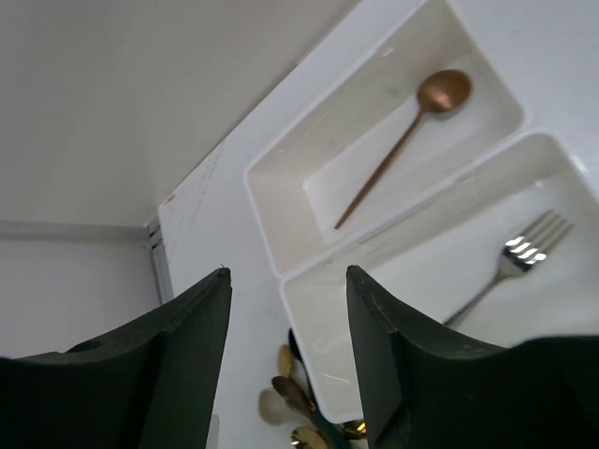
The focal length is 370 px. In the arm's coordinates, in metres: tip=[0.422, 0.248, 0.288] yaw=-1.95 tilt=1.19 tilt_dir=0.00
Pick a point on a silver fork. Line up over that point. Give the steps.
Silver fork: pixel (513, 265)
Where the gripper would land: (487, 280)
Error right in the image ≈ 0.024 m
Error up in the image ≈ 0.012 m
Image right, in the arm's axes = (cos(yaw), sin(yaw)) = (cos(-1.95), sin(-1.95)) = (-0.370, -0.929)
Image up, in the arm's axes = (-sin(yaw), cos(yaw)) = (0.929, -0.370)
Move = error right × image right + error up × image up = 0.024 × (-0.370, -0.929) + 0.012 × (0.929, -0.370) = (0.002, -0.027) m
Goal = tip + move = (0.422, 0.248) + (0.002, -0.027) = (0.424, 0.221) m
Length of the move = √(0.002² + (-0.027)²) = 0.027 m
Lined up to begin with (within 0.02 m)? 0.027 ≥ 0.02, so no
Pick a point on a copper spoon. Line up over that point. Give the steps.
Copper spoon: pixel (393, 154)
Where the gripper would land: (487, 280)
Error right in the image ≈ -0.080 m
Error up in the image ≈ 0.136 m
Image right, in the arm's axes = (cos(yaw), sin(yaw)) = (cos(-1.95), sin(-1.95)) = (-0.370, -0.929)
Image up, in the arm's axes = (-sin(yaw), cos(yaw)) = (0.929, -0.370)
Move = error right × image right + error up × image up = -0.080 × (-0.370, -0.929) + 0.136 × (0.929, -0.370) = (0.156, 0.024) m
Goal = tip + move = (0.422, 0.248) + (0.156, 0.024) = (0.578, 0.272) m
Length of the move = √(0.156² + 0.024²) = 0.158 m
Lined up to begin with (within 0.02 m)? 0.158 ≥ 0.02, so no
